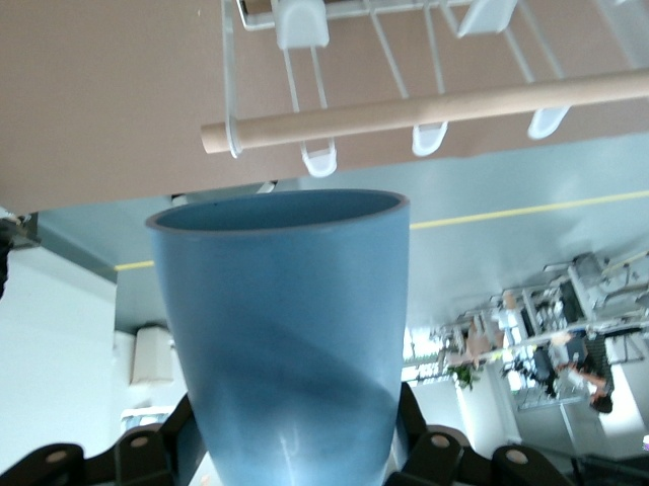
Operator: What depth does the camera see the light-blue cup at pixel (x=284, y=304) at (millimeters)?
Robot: 87 mm
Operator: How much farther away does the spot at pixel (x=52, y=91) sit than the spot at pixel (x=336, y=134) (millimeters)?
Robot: 177 mm
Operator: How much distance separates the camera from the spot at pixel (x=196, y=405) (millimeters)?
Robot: 108 mm
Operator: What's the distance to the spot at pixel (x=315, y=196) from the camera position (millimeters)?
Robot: 143 mm
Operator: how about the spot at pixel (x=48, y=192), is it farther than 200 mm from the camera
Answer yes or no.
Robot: yes
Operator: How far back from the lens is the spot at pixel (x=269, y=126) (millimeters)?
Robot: 162 mm
